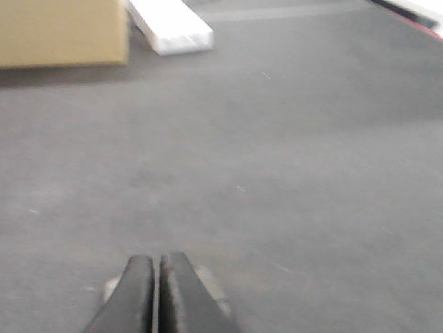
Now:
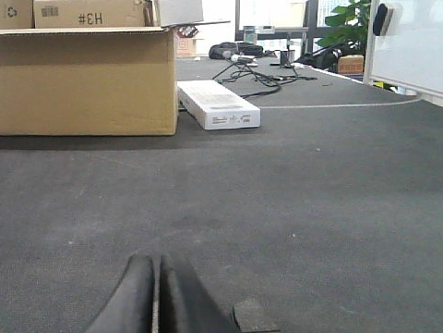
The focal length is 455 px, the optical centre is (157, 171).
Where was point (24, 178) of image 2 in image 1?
out of view
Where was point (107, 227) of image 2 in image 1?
[67, 188]
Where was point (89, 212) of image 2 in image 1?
[48, 171]
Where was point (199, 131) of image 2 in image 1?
[151, 55]
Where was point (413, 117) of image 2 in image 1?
[359, 28]
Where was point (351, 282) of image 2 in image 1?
[288, 238]
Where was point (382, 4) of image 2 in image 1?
out of view
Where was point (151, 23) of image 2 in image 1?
out of view
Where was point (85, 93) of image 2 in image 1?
[27, 22]
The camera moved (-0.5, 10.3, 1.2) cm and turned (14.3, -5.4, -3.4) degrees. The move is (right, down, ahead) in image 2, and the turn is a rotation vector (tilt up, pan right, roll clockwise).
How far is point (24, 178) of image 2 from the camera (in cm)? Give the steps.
Match in image 1: out of view, so can't triangulate
Depth by eye ≈ 81.6 cm
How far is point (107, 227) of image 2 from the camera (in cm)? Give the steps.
Match in image 1: (67, 188)
Lens distortion: small
Without the rotation = (67, 188) rotated by (-14.3, 5.4, 3.4) degrees = (104, 300)
Disparity in y = 300 - 227 = 73 px
Pixels from centre = 300 - 171 = 129 px
Depth = (focal length * move down - pixels from centre * move ahead) / disparity = (455 * 10.3 - 129 * 1.2) / 73 = (4686.5 - 154.8) / 73 = 4531.7 / 73 = 62.1 cm
